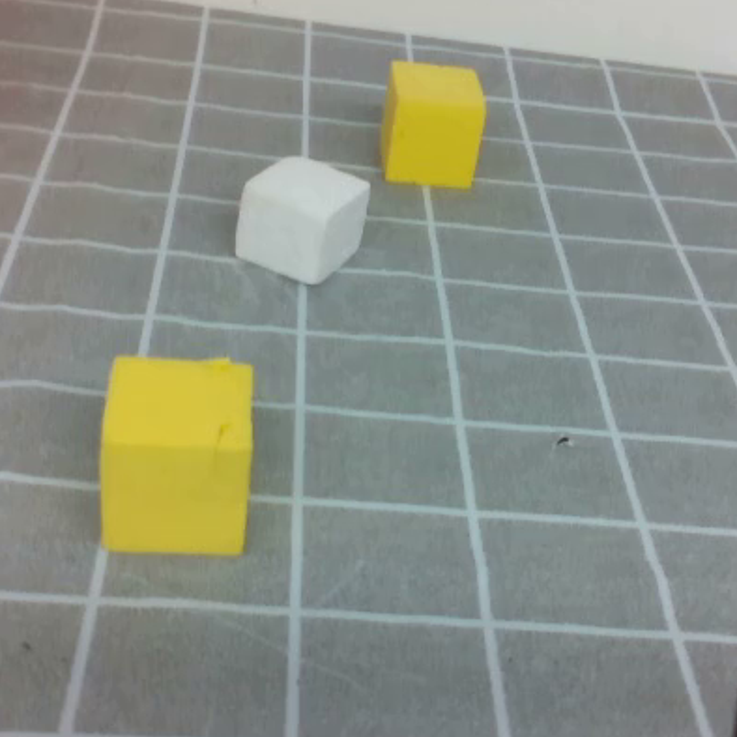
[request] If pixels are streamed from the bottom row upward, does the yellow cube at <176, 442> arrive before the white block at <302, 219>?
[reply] yes
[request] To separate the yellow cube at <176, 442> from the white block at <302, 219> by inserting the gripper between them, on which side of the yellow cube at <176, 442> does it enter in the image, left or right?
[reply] right
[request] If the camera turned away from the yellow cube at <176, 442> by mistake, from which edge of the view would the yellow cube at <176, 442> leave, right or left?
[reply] left
